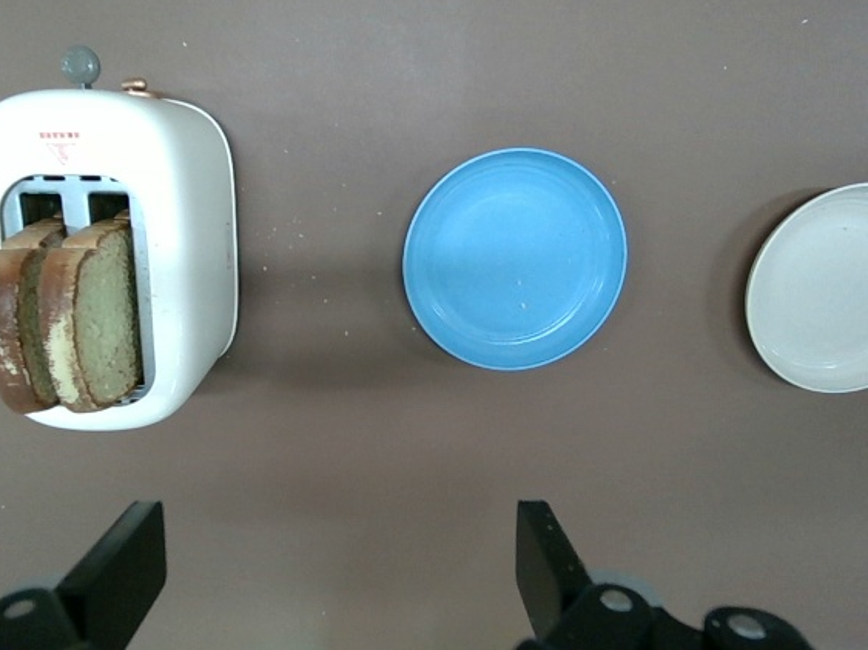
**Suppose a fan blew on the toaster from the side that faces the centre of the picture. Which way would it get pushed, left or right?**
Left

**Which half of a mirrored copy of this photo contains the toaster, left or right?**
Right

